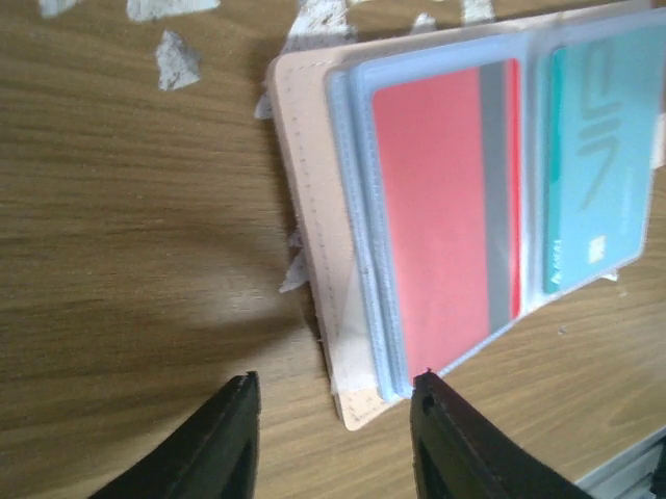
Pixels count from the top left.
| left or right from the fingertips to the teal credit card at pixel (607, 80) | right |
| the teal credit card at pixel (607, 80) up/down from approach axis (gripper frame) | up 0.07 meters |
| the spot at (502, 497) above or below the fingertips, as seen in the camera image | below |
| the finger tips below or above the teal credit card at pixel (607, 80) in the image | below |
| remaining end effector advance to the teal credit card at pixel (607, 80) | 0.07 meters |
